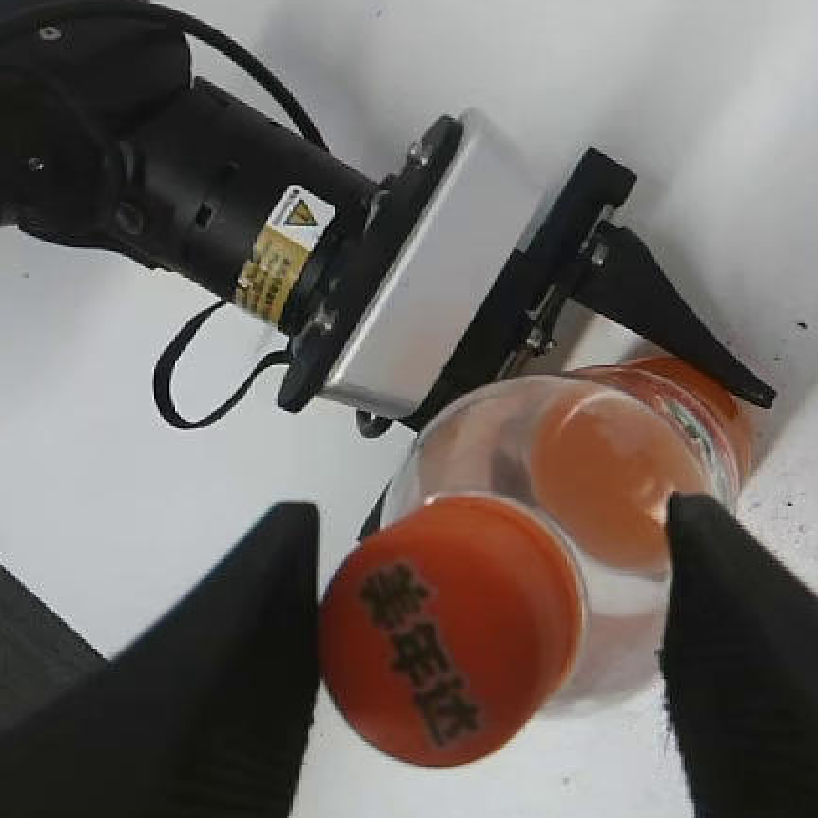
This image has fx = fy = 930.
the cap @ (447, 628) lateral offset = 6 mm left.
